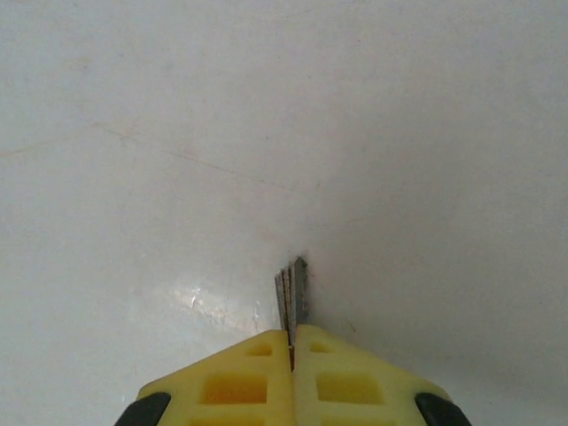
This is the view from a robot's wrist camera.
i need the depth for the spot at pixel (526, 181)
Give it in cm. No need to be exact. 8 centimeters.
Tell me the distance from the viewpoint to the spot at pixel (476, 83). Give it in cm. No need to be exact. 8 centimeters.
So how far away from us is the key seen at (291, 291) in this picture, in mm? 99 millimeters.
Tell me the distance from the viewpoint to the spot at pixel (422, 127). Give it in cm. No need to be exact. 9 centimeters.
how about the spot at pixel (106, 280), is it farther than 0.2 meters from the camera Nope.
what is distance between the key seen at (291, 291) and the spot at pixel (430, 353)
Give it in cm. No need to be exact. 4 centimeters.
